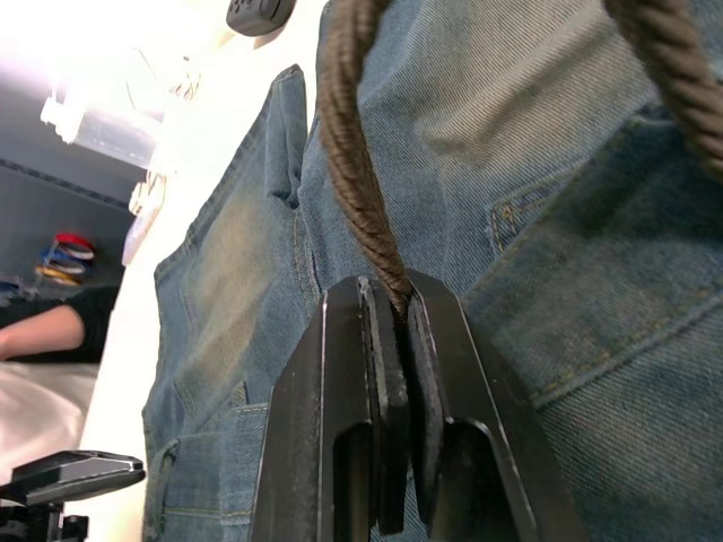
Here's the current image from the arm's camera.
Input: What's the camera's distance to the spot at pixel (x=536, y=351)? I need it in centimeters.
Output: 8.8
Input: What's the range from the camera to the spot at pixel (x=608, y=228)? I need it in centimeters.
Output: 8.4
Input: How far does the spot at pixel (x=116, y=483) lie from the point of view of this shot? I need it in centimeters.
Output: 22.0
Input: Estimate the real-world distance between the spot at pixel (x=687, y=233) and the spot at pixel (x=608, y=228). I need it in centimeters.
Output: 1.3
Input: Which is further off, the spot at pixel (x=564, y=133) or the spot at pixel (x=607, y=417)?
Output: spot at pixel (x=564, y=133)
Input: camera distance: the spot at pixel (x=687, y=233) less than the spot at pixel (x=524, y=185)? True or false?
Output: true
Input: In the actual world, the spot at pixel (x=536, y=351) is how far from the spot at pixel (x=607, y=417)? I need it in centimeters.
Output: 1.7
